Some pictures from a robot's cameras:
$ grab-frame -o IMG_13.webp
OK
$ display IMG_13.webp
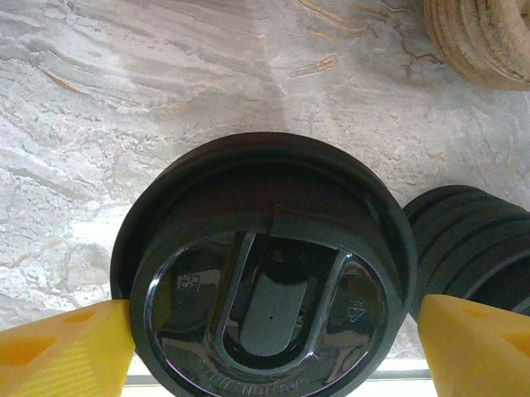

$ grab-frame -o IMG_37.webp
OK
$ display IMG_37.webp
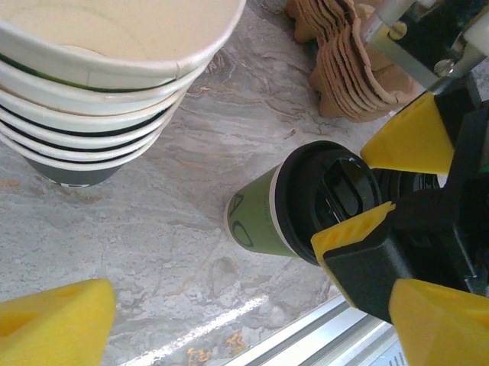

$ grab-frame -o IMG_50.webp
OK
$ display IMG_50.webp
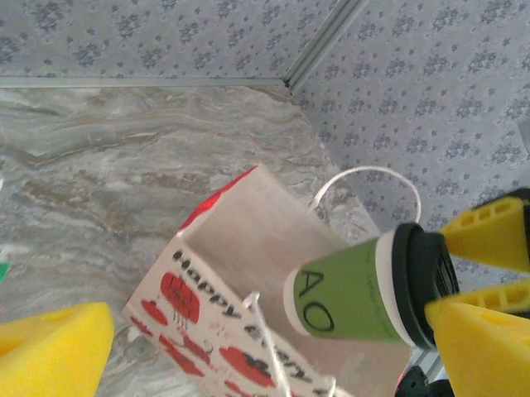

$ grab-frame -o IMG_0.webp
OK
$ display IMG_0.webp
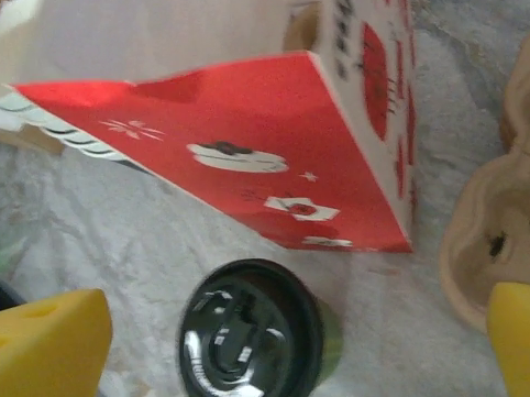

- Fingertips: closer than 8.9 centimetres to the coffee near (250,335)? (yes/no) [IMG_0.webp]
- No.
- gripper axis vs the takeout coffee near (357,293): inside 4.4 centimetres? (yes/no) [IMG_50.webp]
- No.
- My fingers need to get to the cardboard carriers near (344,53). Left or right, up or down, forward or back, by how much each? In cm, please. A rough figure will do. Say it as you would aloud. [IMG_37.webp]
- Right by ten centimetres; up by six centimetres; forward by twenty-eight centimetres.
